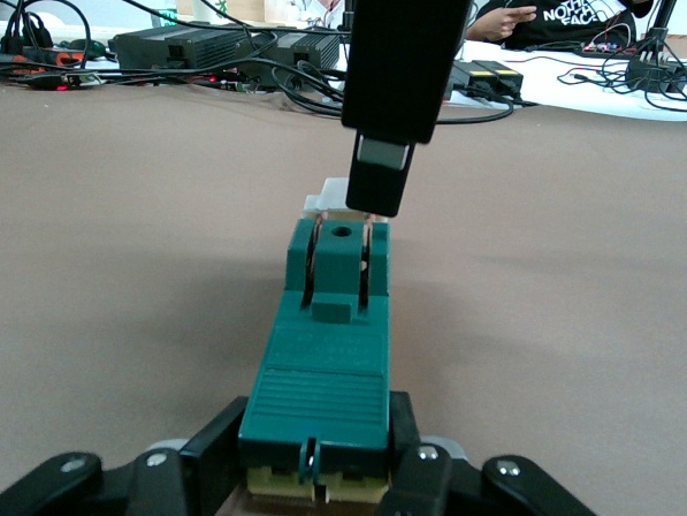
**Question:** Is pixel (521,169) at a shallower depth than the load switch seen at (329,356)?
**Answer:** No

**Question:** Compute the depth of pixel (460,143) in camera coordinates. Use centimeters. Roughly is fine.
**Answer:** 44cm

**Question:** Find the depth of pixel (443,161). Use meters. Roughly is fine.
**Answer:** 0.39m

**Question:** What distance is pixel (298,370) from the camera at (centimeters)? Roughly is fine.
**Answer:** 14cm

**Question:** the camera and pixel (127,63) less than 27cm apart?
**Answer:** No

